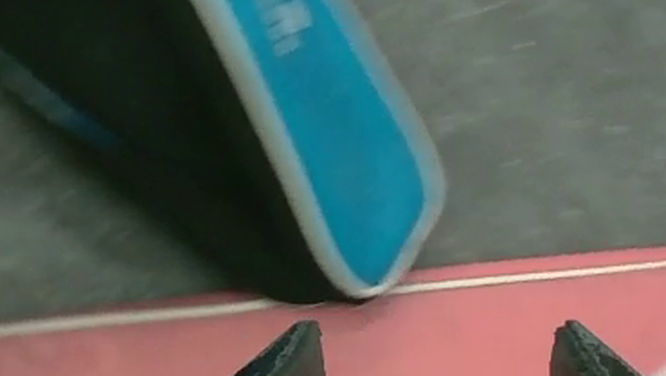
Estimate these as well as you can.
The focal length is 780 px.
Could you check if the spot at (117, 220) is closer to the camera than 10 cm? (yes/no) no
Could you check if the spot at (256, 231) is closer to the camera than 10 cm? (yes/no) no
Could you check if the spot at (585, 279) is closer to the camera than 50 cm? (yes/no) yes
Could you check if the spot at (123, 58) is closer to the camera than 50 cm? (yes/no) yes
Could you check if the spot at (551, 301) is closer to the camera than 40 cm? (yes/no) yes
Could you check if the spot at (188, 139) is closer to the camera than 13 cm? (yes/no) no
